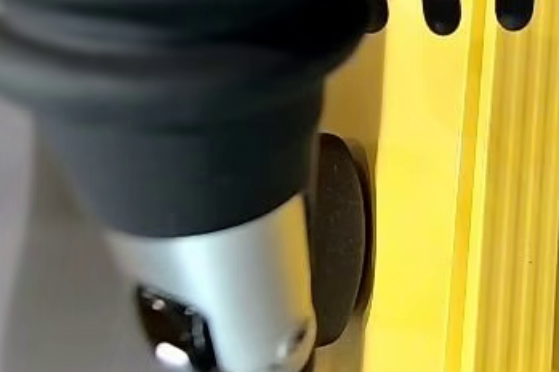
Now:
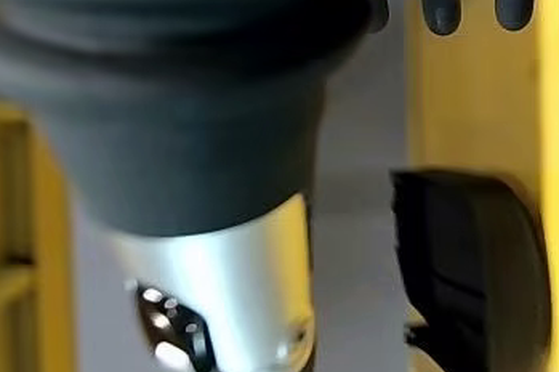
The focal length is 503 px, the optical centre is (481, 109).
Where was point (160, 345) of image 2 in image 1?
on the gripper
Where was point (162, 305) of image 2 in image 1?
on the gripper
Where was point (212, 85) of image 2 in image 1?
on the gripper
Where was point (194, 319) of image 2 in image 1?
on the gripper
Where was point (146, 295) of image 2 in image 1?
on the gripper
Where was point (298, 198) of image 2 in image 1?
on the gripper
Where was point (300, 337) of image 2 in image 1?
on the gripper
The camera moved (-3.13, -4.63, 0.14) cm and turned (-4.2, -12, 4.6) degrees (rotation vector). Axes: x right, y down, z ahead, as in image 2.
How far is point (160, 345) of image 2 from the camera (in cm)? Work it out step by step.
Match in image 1: it moves with the camera, so can't triangulate
Depth by eye ≈ 7.1 cm
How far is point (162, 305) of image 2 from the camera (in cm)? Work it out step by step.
Match in image 1: it moves with the camera, so can't triangulate
Depth by eye ≈ 6.8 cm
